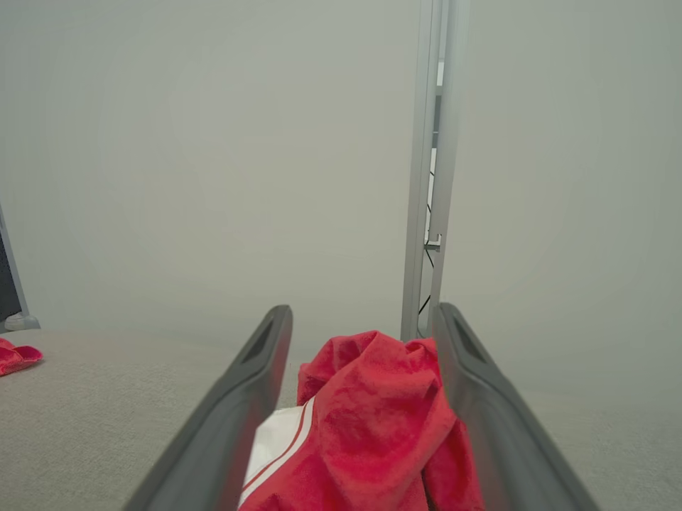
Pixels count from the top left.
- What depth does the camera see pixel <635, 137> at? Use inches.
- 20.4 in.
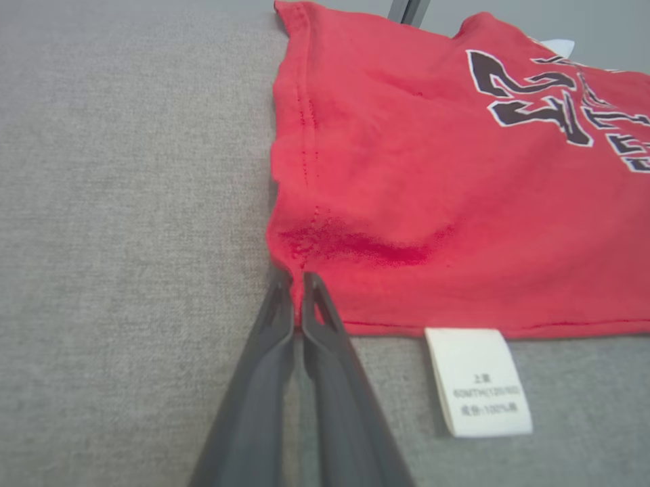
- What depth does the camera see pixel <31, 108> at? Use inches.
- 5.2 in.
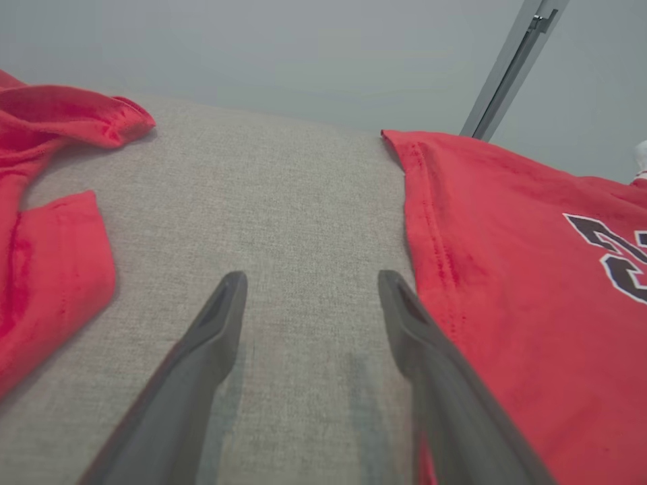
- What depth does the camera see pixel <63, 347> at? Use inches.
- 4.5 in.
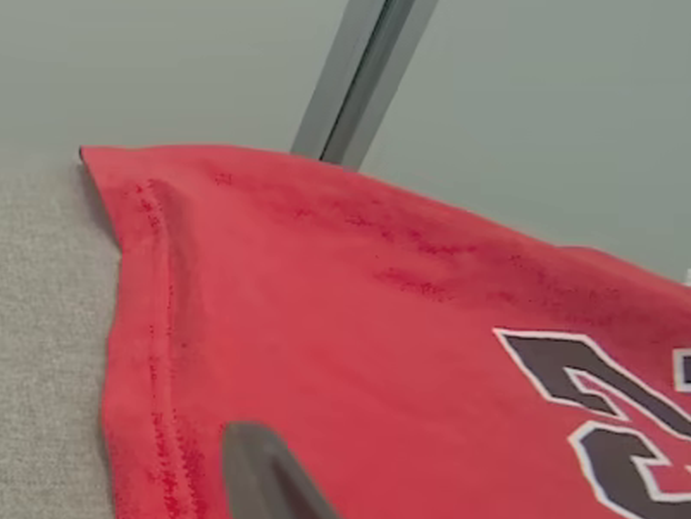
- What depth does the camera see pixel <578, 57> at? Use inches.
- 30.1 in.
